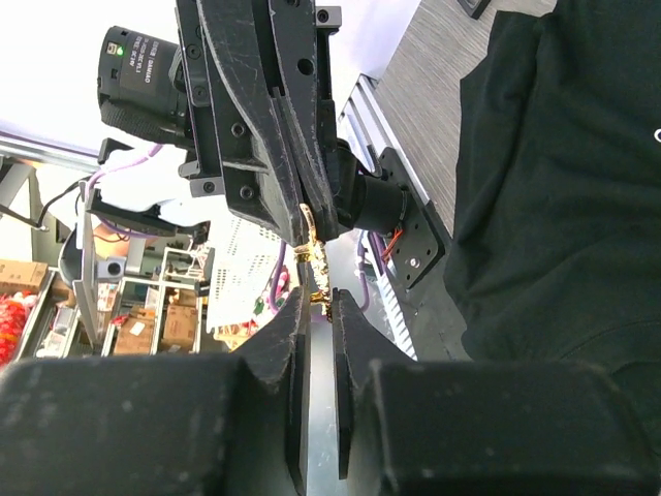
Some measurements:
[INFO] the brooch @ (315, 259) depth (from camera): 13.9 centimeters
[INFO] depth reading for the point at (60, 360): 3.4 centimeters
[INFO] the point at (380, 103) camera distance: 60.3 centimeters
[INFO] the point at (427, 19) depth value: 52.3 centimeters
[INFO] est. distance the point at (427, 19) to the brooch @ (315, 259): 50.6 centimeters
